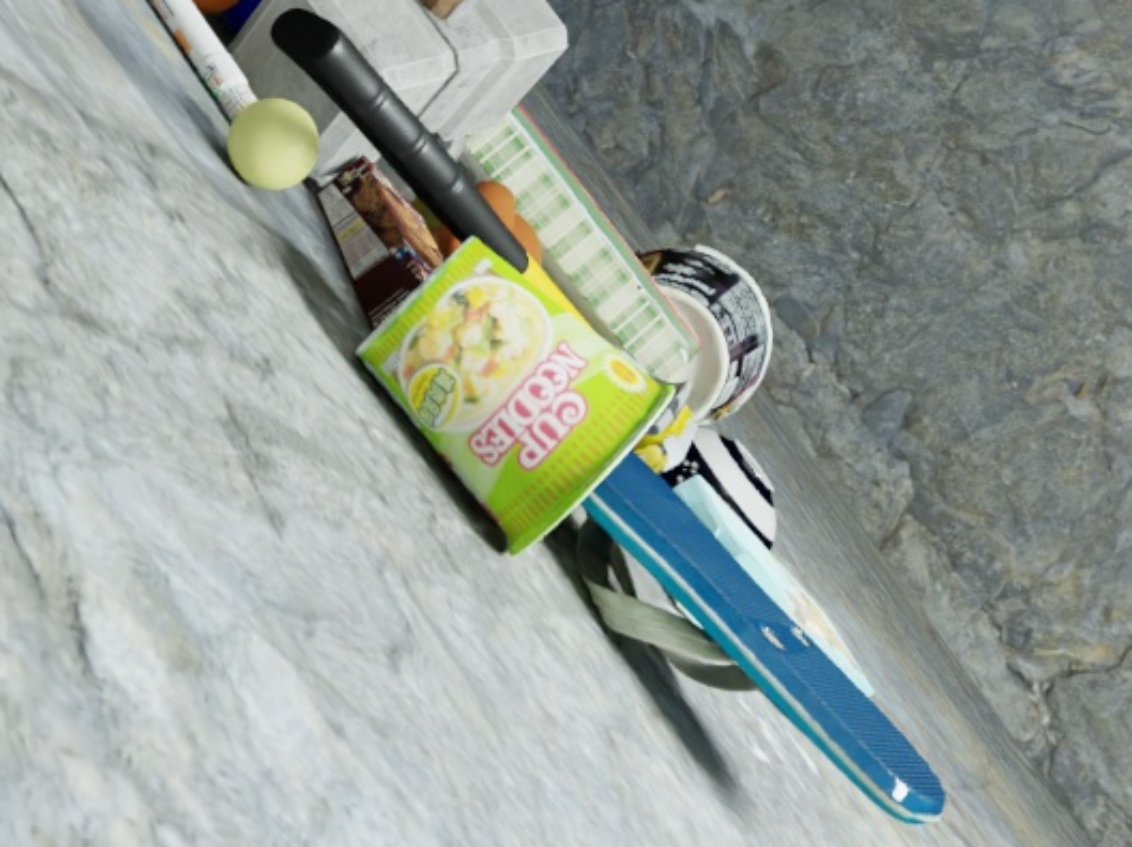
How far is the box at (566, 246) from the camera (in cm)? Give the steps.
Opposite edges: (490, 131), (686, 383)
Physical size parallel to the image plane ~ 20.6 cm
Size in pixels = sqrt((686 - 490)**2 + (383 - 131)**2) = 319 px
Focal length ~ 1960 px
Distance from the camera = focal length * physical size / size in pixels = 1960 * 20.6 / 319 = 126.6 cm
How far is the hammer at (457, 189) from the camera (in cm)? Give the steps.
Opposite edges: (285, 11), (683, 411)
Physical size parallel to the image plane ~ 25.5 cm
Size in pixels = sqrt((683 - 285)**2 + (411 - 11)**2) = 564 px
Distance from the camera = focal length * physical size / size in pixels = 1960 * 25.5 / 564 = 88.6 cm
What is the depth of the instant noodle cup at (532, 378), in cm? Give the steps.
Opposite edges: (411, 293), (601, 483)
Physical size parallel to the image plane ~ 11.3 cm
Size in pixels = sqrt((601 - 411)**2 + (483 - 293)**2) = 269 px
Distance from the camera = focal length * physical size / size in pixels = 1960 * 11.3 / 269 = 82.3 cm
